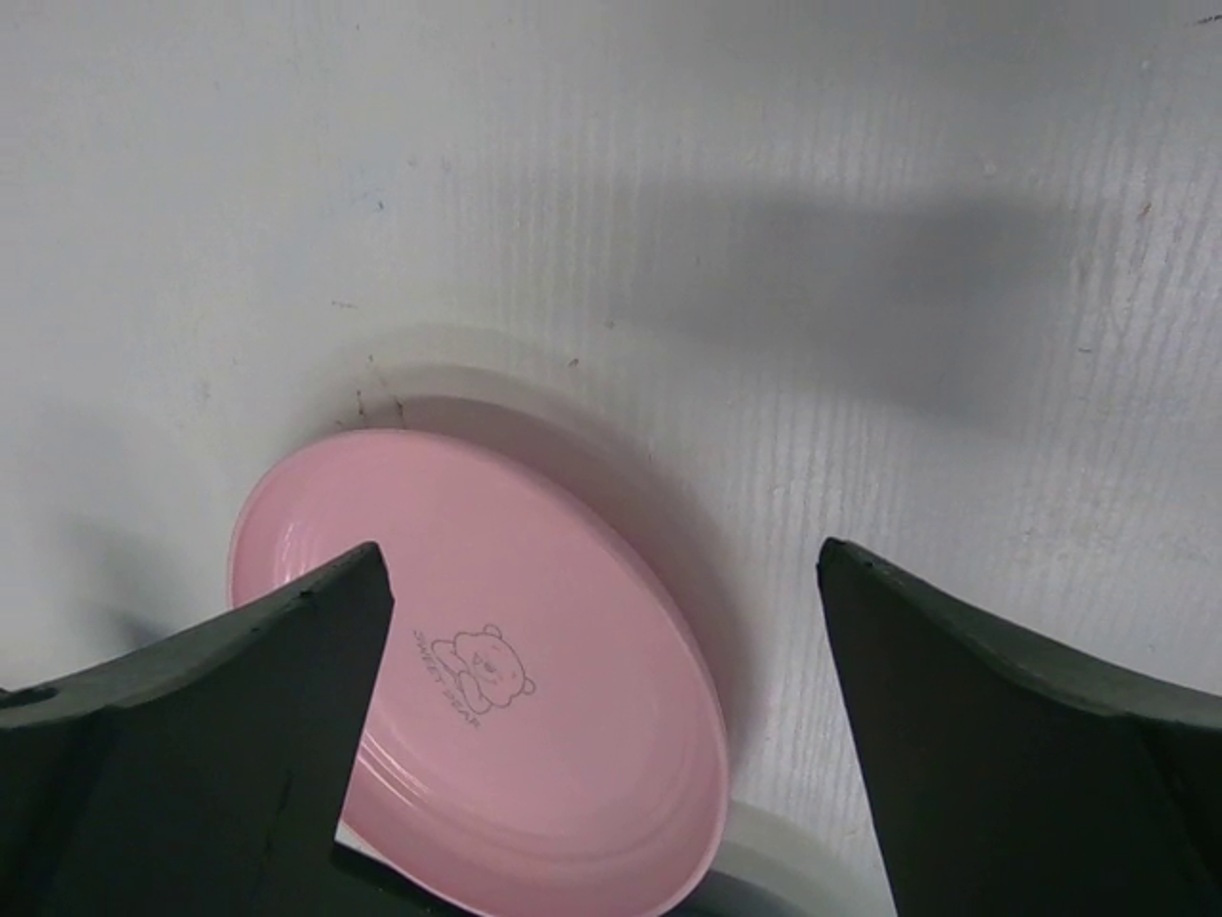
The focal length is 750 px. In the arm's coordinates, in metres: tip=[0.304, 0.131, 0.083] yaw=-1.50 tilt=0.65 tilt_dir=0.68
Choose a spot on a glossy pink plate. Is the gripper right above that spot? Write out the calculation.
Glossy pink plate: at (518, 688)
Spot straight below the gripper: (707, 450)
Error right in the image ~ -0.066 m
Error up in the image ~ -0.099 m
Image right, in the arm's axes = (cos(yaw), sin(yaw)) = (cos(-1.50), sin(-1.50)) = (0.071, -0.997)
Image up, in the arm's axes = (-sin(yaw), cos(yaw)) = (0.997, 0.071)
Move = error right * image right + error up * image up = -0.066 * (0.071, -0.997) + (-0.099) * (0.997, 0.071) = (-0.103, 0.059) m
Target = tip + move = (0.304, 0.131) + (-0.103, 0.059) = (0.201, 0.190) m
Distance to move = sqrt((-0.103)**2 + 0.059**2) = 0.119 m
Lined up (within 0.02 m)? 0.119 >= 0.02, so no
